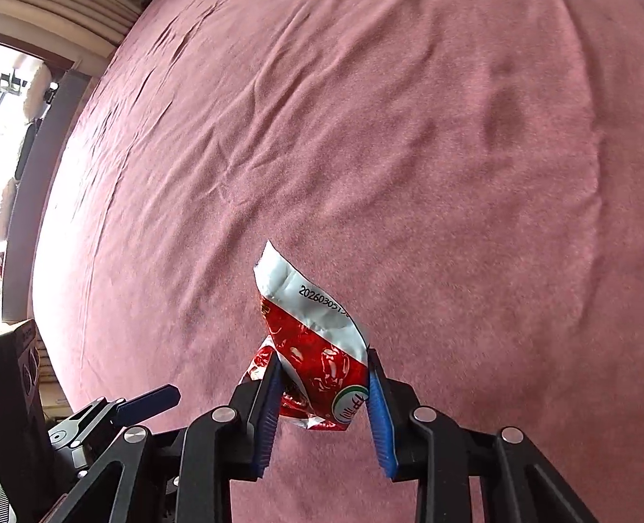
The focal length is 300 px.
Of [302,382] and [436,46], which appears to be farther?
[436,46]

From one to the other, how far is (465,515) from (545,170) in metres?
0.194

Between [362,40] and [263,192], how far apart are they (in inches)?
7.13

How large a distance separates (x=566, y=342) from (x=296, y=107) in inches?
11.09

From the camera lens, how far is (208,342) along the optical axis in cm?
24.9

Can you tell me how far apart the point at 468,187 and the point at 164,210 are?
0.320 meters

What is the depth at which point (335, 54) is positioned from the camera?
0.792 feet

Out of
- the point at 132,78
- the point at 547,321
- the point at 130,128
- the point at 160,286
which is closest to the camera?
the point at 547,321

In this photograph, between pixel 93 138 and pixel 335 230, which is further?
pixel 93 138

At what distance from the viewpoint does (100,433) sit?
121 mm

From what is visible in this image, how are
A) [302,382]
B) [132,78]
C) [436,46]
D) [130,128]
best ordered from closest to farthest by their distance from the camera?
1. [302,382]
2. [436,46]
3. [130,128]
4. [132,78]

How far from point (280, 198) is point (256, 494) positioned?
264 mm

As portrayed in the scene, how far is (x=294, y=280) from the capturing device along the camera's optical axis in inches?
4.40

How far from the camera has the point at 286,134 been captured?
250mm

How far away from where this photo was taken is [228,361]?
23.5 centimetres

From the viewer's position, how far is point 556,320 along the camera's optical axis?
132 millimetres

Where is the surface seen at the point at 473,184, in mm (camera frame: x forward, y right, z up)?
(170, 97, 51)

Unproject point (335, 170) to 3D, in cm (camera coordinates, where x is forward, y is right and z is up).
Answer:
(22.1, 1.1, 7.0)

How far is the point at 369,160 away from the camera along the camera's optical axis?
0.685 ft

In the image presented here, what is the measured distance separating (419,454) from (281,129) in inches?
10.42

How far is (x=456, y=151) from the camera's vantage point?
0.179 m

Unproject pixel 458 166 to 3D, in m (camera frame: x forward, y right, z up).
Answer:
(0.177, 0.090, 0.064)
